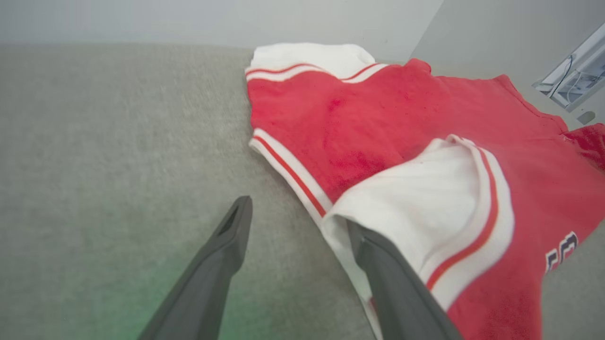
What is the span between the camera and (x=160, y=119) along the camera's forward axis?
5.76 inches

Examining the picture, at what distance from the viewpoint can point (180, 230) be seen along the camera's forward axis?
0.350 feet

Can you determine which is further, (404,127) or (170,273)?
(404,127)

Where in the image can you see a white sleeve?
(415, 212)

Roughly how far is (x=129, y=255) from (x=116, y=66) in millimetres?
155

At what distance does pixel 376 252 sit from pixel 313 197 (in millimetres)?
57

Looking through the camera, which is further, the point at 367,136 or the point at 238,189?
the point at 367,136

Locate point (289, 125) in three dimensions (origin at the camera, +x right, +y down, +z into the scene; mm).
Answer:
(-8, -22, 149)

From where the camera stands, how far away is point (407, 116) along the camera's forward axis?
19.7cm

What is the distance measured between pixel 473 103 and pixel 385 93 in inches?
5.21

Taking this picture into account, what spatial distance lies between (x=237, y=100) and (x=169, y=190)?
86 mm

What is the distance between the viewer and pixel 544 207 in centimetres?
15.8

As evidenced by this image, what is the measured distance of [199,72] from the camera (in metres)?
0.193

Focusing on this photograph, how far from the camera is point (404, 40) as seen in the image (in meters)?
0.552

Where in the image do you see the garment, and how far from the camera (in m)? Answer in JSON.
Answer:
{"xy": [359, 123], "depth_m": 0.169}

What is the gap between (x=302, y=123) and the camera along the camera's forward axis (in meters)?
0.153

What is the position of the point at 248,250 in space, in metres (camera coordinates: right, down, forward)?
(-0.025, 0.042, 0.108)

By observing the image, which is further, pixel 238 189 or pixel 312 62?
pixel 312 62

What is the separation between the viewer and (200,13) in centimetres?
35.7
